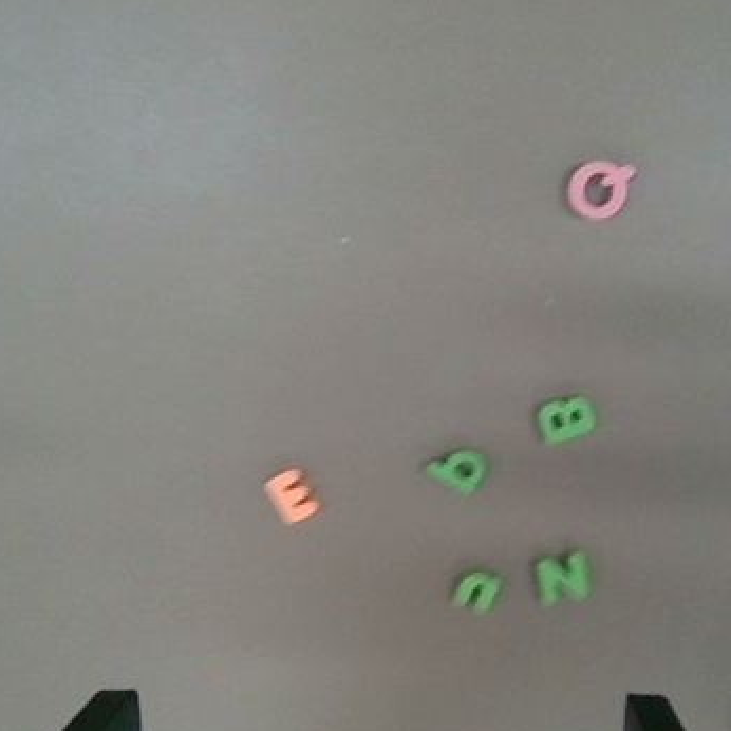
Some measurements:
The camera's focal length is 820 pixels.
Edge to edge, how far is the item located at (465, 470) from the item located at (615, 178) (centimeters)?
15.3
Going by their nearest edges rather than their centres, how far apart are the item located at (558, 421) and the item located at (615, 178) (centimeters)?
10.6
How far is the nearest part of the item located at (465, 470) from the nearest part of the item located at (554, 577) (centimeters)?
6.8
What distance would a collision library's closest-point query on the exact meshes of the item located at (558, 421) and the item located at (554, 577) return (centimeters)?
7.4
